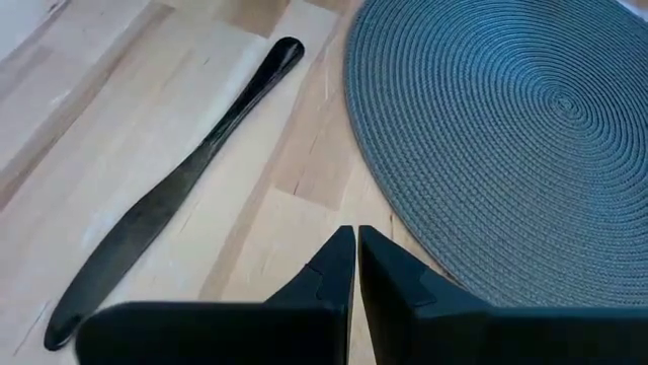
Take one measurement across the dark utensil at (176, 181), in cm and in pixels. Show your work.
Physical span ≈ 23.2 cm
Endpoints: (43, 341), (295, 39)
Span in pixels = sqrt((295 - 43)^2 + (341 - 39)^2) = 393 px
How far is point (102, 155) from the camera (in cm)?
19.0
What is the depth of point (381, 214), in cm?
20.5
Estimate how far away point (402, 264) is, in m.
0.076
